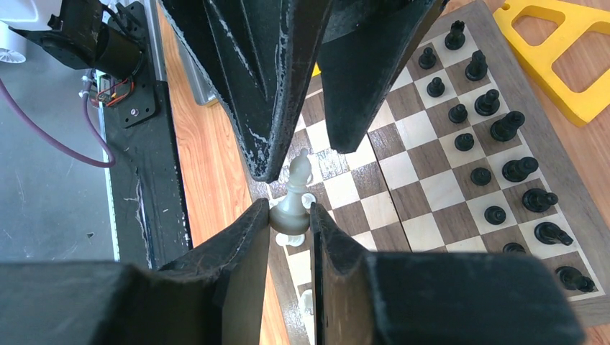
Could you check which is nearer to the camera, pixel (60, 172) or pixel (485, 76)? pixel (485, 76)
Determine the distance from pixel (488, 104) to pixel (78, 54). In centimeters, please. 45.3
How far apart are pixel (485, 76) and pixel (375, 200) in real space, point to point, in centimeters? 15.1
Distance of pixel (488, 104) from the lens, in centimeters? 26.2
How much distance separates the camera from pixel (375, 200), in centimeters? 29.7
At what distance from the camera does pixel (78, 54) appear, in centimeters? 37.1
